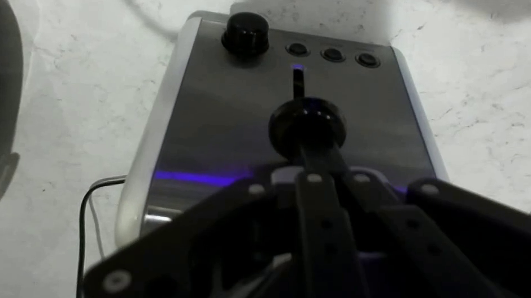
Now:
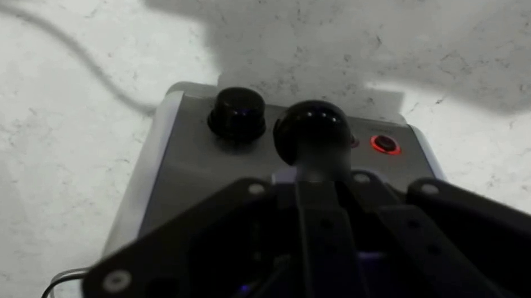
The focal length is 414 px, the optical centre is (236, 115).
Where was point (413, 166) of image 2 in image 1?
[388, 77]
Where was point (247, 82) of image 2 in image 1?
[255, 10]
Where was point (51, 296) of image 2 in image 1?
[89, 201]
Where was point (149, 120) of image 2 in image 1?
[172, 45]
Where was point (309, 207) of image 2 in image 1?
on the gripper
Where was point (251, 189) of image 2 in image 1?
on the gripper
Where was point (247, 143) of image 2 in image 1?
[254, 58]
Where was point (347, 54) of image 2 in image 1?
out of view
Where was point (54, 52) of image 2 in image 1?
out of view
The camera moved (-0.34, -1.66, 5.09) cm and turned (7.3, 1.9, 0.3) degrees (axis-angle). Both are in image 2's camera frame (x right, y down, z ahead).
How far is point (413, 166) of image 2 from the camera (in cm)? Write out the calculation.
Match in image 1: (388, 77)
Lens distortion: small
Corrected for the turn = (388, 77) rotated by (-7.3, -1.9, -0.3) degrees = (372, 129)
Shift in x = 372 - 413 = -41 px
Pixels from centre = 372 - 236 = 136 px
Depth = (focal length · move right - pixels from centre · move ahead) / shift = (414 · (-0.34) - 136 · 5.09) / (-41) = (-140.76 - 692.24) / (-41) = -833 / (-41) = 20.3 cm
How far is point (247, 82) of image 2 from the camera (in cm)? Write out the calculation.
Match in image 1: (255, 10)
Lens distortion: small
Corrected for the turn = (255, 10) rotated by (-7.3, -1.9, -0.3) degrees = (241, 65)
Shift in y = 65 - 82 = -17 px
Pixels from centre = 65 - 115 = -50 px
Depth = (focal length · move down - pixels from centre · move ahead) / shift = (414 · (-1.66) - (-50) · 5.09) / (-17) = (-687.24 - (-254.5)) / (-17) = -432.74 / (-17) = 25.5 cm
